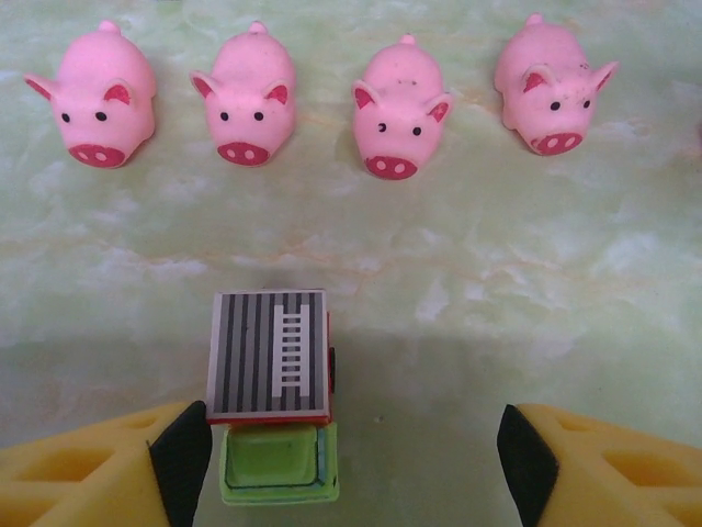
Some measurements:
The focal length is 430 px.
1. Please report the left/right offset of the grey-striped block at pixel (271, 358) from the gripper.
19 mm to the left
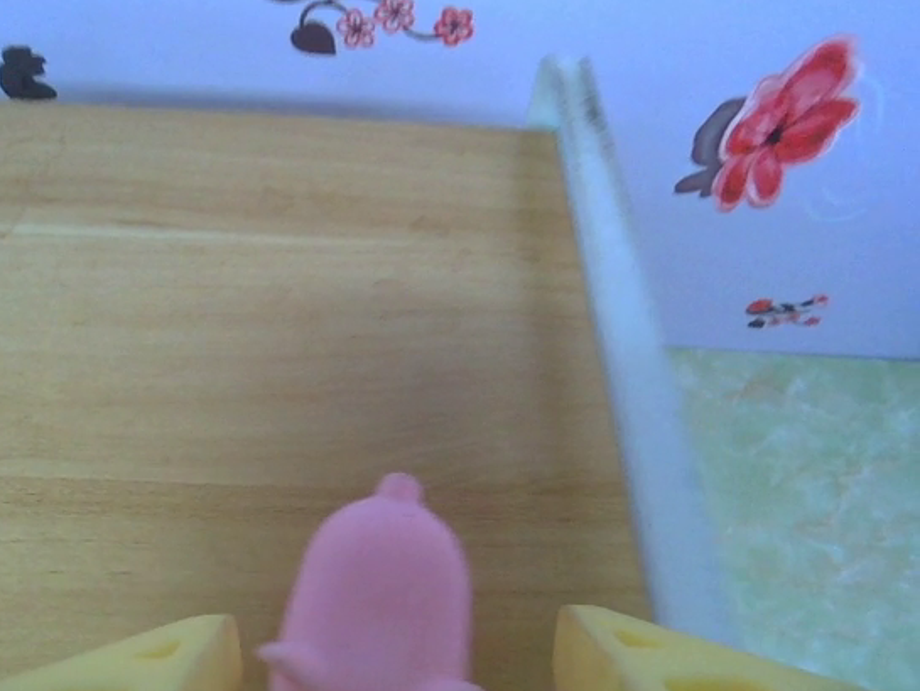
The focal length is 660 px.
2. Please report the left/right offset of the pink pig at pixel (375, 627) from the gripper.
3 mm to the left
